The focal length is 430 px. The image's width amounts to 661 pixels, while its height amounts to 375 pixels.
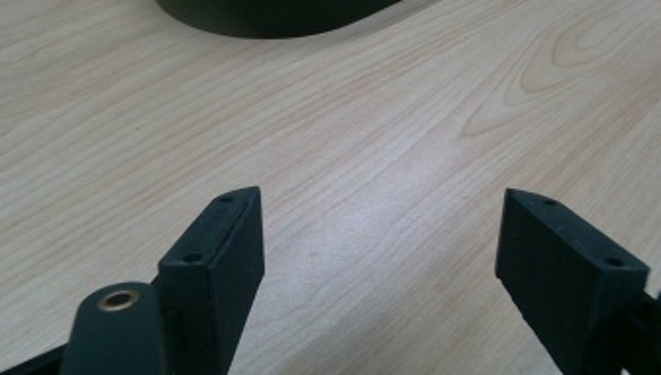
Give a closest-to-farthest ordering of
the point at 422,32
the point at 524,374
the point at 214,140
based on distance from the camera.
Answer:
1. the point at 524,374
2. the point at 214,140
3. the point at 422,32

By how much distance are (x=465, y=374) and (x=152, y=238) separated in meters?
0.109

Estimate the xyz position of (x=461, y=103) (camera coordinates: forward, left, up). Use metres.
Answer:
(0.193, -0.060, 0.038)

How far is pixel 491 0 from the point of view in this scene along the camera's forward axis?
25.1cm

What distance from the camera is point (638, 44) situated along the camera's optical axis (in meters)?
0.223

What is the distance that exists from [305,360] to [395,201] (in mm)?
65

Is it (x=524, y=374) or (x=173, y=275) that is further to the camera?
(x=524, y=374)

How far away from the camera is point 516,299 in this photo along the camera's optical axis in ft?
0.298

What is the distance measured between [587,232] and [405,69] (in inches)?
5.82

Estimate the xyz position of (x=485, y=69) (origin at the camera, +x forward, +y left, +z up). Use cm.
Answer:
(20.9, -7.7, 5.8)

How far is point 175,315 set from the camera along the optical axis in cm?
7.1

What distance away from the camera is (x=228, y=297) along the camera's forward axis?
77 mm

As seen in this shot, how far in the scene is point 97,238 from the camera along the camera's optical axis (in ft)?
0.480

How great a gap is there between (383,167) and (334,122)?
3.2 centimetres

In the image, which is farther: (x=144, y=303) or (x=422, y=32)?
(x=422, y=32)

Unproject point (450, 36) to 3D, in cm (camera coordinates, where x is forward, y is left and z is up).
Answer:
(22.7, -6.4, 8.1)

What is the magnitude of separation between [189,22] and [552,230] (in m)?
0.212

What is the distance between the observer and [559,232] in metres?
0.076

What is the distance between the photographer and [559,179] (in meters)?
0.164

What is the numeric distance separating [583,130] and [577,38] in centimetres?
7.6

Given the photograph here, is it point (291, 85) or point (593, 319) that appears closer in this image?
point (593, 319)

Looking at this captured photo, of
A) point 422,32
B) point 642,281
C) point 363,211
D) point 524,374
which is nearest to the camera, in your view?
point 642,281

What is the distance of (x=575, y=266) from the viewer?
0.232ft
